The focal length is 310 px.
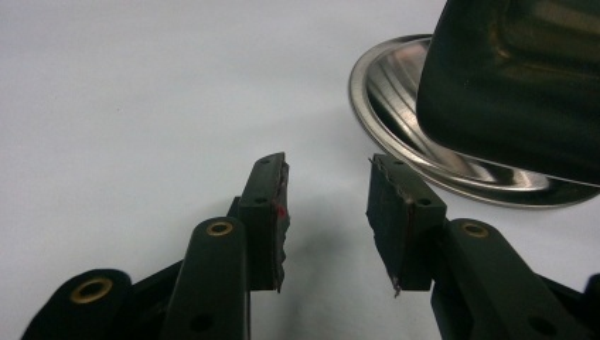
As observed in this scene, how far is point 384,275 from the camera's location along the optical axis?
0.371 ft

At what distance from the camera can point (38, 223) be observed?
120 mm

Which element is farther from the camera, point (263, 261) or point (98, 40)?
point (98, 40)

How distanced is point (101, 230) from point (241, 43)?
0.481 feet

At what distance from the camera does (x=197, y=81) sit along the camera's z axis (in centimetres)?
18.0

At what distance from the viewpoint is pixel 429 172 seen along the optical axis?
0.141 metres

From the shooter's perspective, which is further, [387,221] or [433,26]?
[433,26]

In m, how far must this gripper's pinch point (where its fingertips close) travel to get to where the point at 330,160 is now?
0.036

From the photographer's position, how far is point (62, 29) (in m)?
0.209

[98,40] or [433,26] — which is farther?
[433,26]

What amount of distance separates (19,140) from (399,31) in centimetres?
24.2

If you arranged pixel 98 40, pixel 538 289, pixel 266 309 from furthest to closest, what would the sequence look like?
pixel 98 40
pixel 266 309
pixel 538 289

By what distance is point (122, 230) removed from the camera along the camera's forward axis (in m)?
0.120

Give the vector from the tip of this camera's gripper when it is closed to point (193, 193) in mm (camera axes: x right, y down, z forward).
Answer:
(-56, 4, 19)

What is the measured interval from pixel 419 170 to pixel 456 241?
0.266 feet

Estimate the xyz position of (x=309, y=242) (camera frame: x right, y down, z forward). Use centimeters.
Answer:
(0.4, 2.9, 12.0)

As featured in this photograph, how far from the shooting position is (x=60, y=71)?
0.180 m

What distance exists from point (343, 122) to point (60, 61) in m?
0.176

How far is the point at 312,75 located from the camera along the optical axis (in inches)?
7.41

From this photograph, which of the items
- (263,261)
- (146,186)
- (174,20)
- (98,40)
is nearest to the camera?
(263,261)

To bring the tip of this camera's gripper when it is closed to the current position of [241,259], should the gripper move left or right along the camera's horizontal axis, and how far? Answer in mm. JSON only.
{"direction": "left", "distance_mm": 22}

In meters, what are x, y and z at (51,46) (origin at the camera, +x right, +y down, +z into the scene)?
(-0.159, -0.080, 0.196)

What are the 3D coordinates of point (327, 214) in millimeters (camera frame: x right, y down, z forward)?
(12, 19, 128)

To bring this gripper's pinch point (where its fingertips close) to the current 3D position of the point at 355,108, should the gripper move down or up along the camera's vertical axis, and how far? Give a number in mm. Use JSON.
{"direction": "up", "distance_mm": 40}

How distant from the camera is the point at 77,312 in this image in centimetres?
5.0

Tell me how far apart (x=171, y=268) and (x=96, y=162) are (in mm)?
100

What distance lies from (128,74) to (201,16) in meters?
0.081
